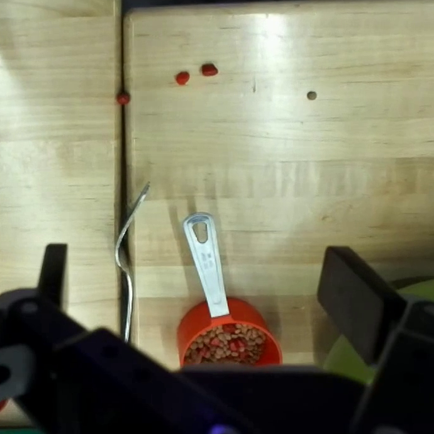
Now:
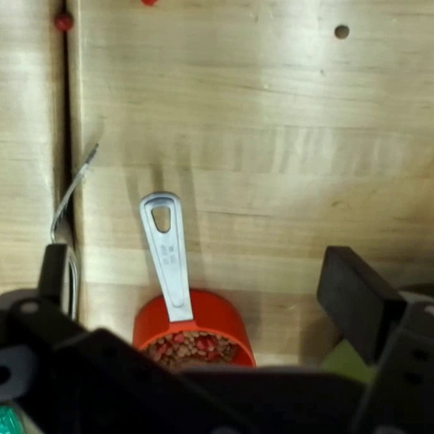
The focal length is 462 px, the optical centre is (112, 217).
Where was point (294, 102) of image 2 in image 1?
[285, 144]
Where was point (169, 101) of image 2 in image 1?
[198, 149]
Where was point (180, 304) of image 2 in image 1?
[219, 301]
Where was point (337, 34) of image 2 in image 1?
[309, 97]
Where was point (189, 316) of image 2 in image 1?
[226, 311]
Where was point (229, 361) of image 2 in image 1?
[257, 360]
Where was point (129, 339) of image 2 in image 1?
[173, 347]
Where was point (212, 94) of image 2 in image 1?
[228, 142]
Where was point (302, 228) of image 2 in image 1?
[302, 239]
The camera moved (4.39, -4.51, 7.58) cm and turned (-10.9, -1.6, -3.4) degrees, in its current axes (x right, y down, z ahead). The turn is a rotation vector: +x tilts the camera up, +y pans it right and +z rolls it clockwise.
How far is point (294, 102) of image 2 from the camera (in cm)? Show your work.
Match in image 1: (285, 144)
Lens distortion: small
Corrected for the turn = (285, 144) rotated by (10.9, 1.6, 3.4) degrees = (316, 60)
Parallax in y = 60 − 102 = -42 px
Pixels from centre = 60 − 217 = -157 px
Depth = (focal length × move down − pixels from centre × move ahead) ÷ parallax = (462 × (-4.51) − (-157) × 7.58) ÷ (-42) = (-2083.62 − (-1190.06)) ÷ (-42) = -893.56 ÷ (-42) = 21.3 cm
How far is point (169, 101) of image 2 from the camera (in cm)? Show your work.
Match in image 1: (198, 149)
Lens distortion: small
Corrected for the turn = (198, 149) rotated by (10.9, 1.6, 3.4) degrees = (223, 61)
Parallax in x = 223 − 169 = 54 px
Pixels from centre = 223 − 112 = 111 px
Depth = (focal length × move right − pixels from centre × move ahead) ÷ parallax = (462 × 4.39 − 111 × 7.58) ÷ 54 = (2028.18 − 841.38) ÷ 54 = 1186.8 ÷ 54 = 22.0 cm
